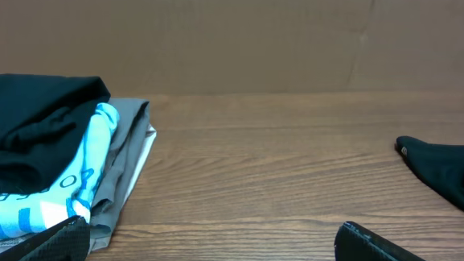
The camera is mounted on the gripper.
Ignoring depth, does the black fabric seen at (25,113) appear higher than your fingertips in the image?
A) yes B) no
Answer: A) yes
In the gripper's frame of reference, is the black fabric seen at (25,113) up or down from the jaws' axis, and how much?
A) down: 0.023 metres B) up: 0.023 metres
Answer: A) down: 0.023 metres
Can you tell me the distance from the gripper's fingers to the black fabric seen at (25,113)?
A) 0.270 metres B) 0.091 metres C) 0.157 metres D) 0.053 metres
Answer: A) 0.270 metres
